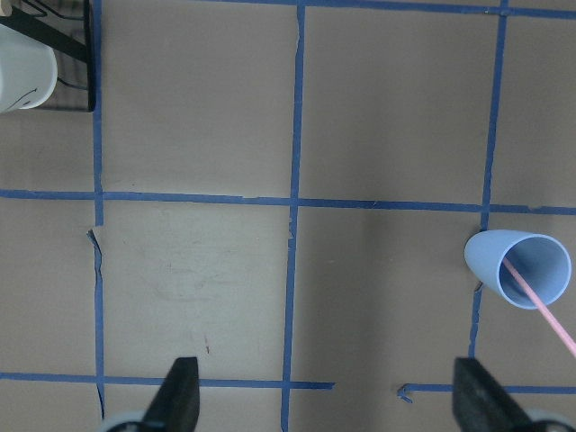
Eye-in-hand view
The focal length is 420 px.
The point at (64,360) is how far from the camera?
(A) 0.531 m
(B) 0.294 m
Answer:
A
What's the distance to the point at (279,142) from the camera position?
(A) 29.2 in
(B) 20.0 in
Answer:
B
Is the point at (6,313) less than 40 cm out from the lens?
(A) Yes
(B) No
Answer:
B
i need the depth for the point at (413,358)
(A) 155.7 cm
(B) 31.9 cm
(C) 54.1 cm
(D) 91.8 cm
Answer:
C
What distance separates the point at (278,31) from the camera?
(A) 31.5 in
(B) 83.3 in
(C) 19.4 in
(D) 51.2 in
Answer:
C
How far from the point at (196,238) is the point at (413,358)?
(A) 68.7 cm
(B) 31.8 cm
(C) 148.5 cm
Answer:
B
